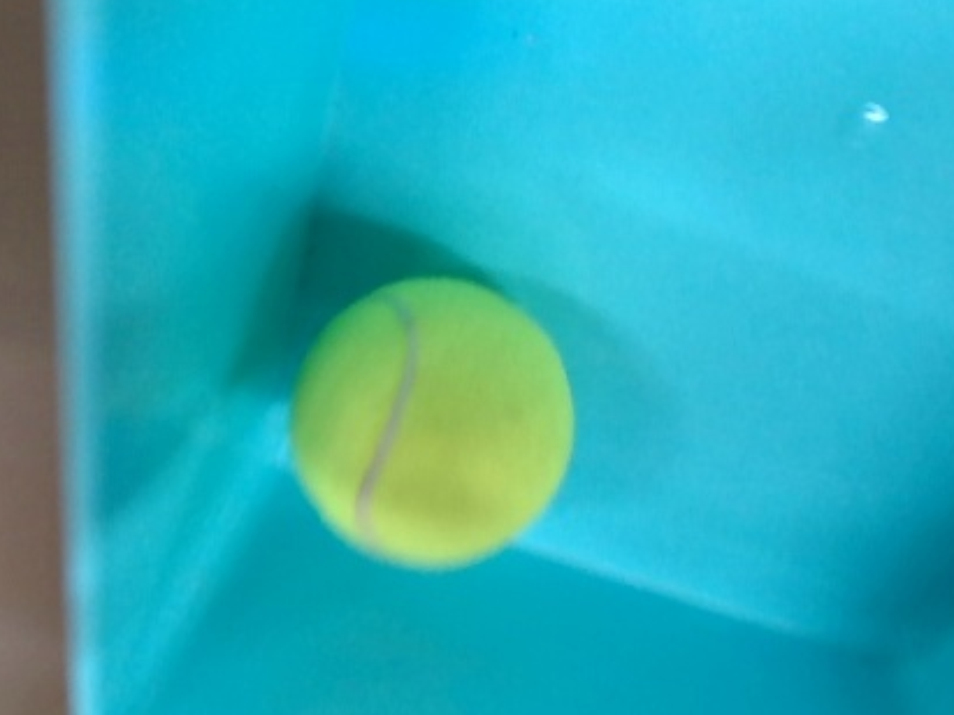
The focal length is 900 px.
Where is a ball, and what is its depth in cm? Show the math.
Location: (432, 423)
Opposite edges: (291, 422), (574, 422)
Size in pixels = 574 - 291 = 283 px
True size: about 7.5 cm
Distance from the camera = focal length * true size / size in pixels = 900 * 7.5 / 283 = 23.9 cm
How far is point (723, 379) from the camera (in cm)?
25.6
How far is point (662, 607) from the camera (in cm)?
30.0
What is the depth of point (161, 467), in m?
0.203
